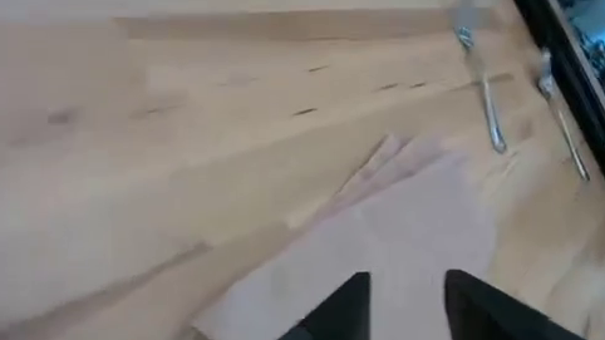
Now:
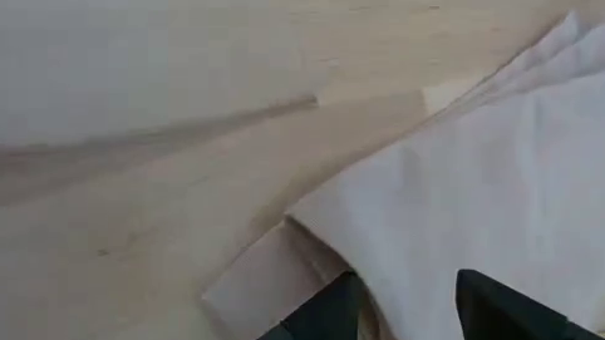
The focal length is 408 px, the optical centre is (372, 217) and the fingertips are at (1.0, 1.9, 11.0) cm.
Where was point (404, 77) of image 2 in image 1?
[270, 212]
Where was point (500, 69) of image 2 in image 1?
[342, 187]
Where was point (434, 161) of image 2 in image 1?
[302, 262]
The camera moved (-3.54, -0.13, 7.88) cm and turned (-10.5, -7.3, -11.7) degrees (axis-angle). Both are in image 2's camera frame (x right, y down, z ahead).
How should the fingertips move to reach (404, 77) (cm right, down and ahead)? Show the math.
In image 1: (270, 212)
Lens distortion: small
With the camera's turn undone = (270, 212) rotated by (10.5, 7.3, 11.7) degrees = (333, 122)
Shift in x = 333 - 404 = -71 px
Pixels from centre = 333 - 372 = -39 px
Depth = (focal length * move right - pixels from centre * move ahead) / shift = (408 * (-3.54) - (-39) * 7.88) / (-71) = (-1444.32 - (-307.32)) / (-71) = -1137 / (-71) = 16.0 cm
Right of the camera = (x - centre x) * depth / focal length = (404 - 372) * 16.0 / 408 = 1.3 cm
Down from the camera = (y - centre y) * depth / focal length = (77 - 217) * 16.0 / 408 = -5.5 cm
From the fingertips = (right, down, depth) - fingertips = (1.3, -5.5, 16.0) - (1.0, 1.9, 11.0) = (0.3, -7.4, 5.0) cm
Between the fingers? no
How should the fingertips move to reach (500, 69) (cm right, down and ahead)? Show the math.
In image 1: (342, 187)
Lens distortion: small
With the camera's turn undone = (342, 187) rotated by (10.5, 7.3, 11.7) degrees = (408, 110)
Shift in x = 408 - 500 = -92 px
Pixels from centre = 408 - 372 = 36 px
Depth = (focal length * move right - pixels from centre * move ahead) / shift = (408 * (-3.54) - 36 * 7.88) / (-92) = (-1444.32 - 283.68) / (-92) = -1728 / (-92) = 18.8 cm
Right of the camera = (x - centre x) * depth / focal length = (500 - 372) * 18.8 / 408 = 5.9 cm
Down from the camera = (y - centre y) * depth / focal length = (69 - 217) * 18.8 / 408 = -6.8 cm
From the fingertips = (right, down, depth) - fingertips = (5.9, -6.8, 18.8) - (1.0, 1.9, 11.0) = (4.9, -8.7, 7.8) cm
Between the fingers? no
